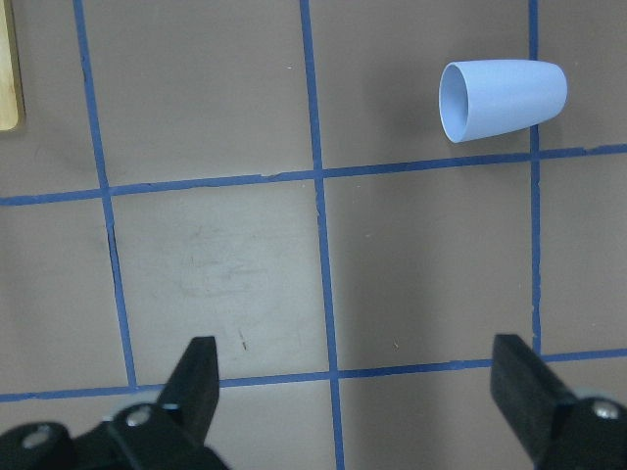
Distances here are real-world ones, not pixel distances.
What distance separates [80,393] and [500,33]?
627 millimetres

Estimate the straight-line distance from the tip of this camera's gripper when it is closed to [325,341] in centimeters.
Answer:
38.6

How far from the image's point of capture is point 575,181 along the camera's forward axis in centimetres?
50.8

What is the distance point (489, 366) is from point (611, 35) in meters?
0.39

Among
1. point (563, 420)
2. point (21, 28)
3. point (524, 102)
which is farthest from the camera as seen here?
point (21, 28)

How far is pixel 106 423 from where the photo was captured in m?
0.10

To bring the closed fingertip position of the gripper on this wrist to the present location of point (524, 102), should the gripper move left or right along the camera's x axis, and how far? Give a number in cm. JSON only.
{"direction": "right", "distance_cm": 18.0}

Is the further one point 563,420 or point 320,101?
point 320,101

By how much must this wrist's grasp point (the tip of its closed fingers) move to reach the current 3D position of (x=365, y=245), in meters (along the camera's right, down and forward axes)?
(0.039, -0.025, 0.359)

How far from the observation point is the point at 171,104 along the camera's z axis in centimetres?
49.5

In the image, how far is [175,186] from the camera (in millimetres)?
508

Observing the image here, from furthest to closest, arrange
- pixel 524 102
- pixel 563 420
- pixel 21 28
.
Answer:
pixel 21 28 → pixel 524 102 → pixel 563 420

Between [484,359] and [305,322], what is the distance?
0.21 meters

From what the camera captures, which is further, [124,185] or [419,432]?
[419,432]

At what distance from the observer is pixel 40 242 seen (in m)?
0.52

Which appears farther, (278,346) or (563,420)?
(278,346)

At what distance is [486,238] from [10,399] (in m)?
0.59

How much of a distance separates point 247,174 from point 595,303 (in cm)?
42.4

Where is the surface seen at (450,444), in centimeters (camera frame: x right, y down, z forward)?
(15.6, 25.5, 55.4)

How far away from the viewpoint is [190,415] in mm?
116

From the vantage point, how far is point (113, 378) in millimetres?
542

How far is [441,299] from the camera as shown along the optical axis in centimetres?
52.7

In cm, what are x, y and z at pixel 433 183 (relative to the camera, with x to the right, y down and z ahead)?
(12.4, -5.5, 50.8)

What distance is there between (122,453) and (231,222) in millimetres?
435

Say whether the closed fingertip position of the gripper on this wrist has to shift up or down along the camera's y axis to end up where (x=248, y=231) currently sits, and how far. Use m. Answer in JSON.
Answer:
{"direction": "up", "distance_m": 0.041}

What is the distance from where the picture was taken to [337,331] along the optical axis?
0.53 metres

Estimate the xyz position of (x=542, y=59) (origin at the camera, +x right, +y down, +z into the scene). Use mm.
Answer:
(236, -186, 489)
